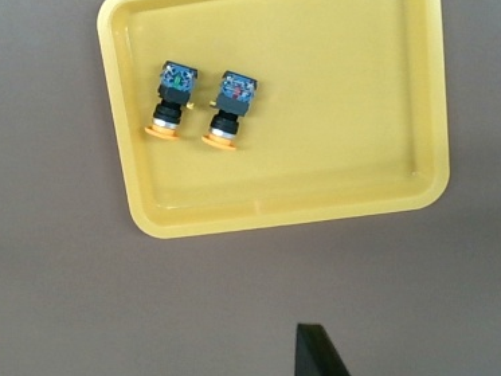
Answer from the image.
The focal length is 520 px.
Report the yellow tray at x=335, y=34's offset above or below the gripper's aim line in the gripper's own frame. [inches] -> Up by 5.2in
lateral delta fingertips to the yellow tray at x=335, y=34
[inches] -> Right by 6.6in
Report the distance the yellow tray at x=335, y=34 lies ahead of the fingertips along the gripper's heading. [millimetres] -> 385mm
